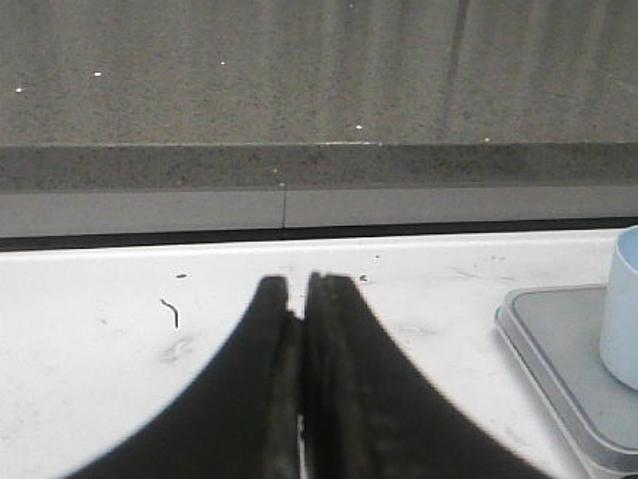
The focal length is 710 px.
(1) camera to point (x=281, y=227) distance pls
Solution: 0.63 meters
(2) From where the camera stands, is point (x=542, y=323) or point (x=147, y=268) closer?
Solution: point (x=542, y=323)
(3) Estimate how far point (x=181, y=53) lies from point (x=153, y=208) in the physical scene.
Solution: 0.23 meters
(4) Could you estimate how far point (x=159, y=433) is from the camera?
Solution: 0.07 meters
(5) Tell me the distance between the camera and point (x=181, y=53).
Solution: 0.74 meters
